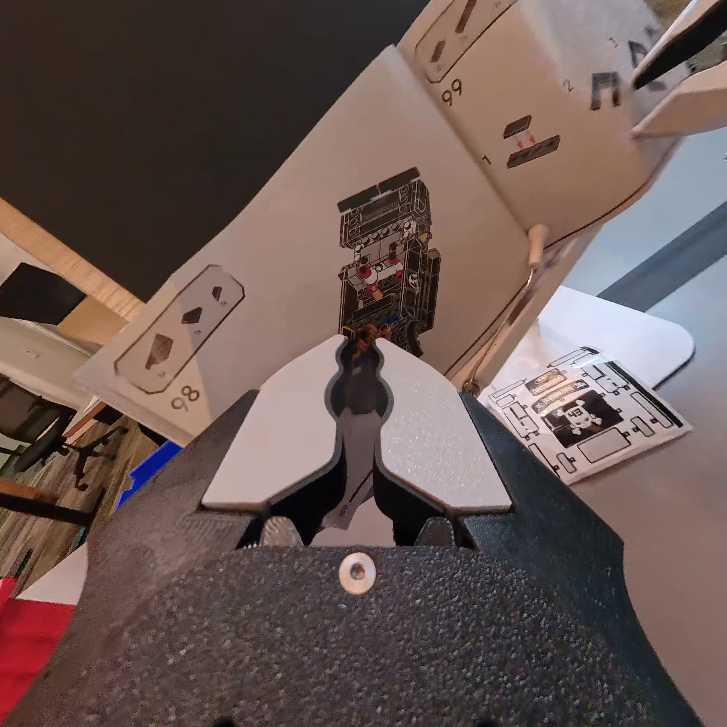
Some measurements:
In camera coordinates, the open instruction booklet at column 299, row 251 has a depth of 13 centimetres.
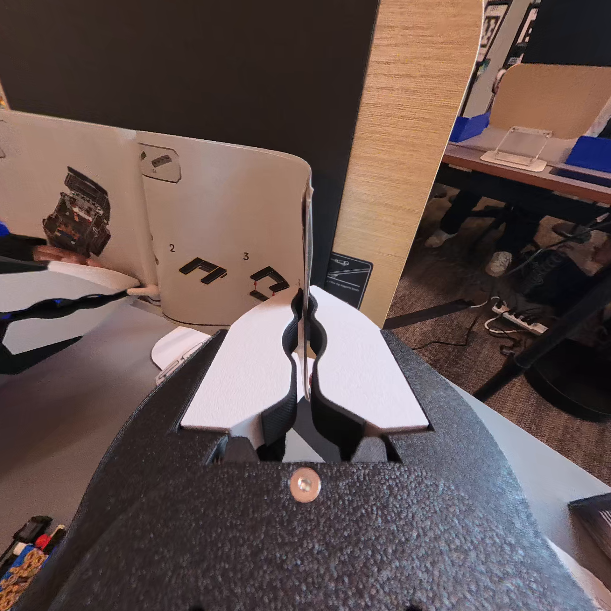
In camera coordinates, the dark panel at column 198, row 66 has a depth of 14 centimetres.
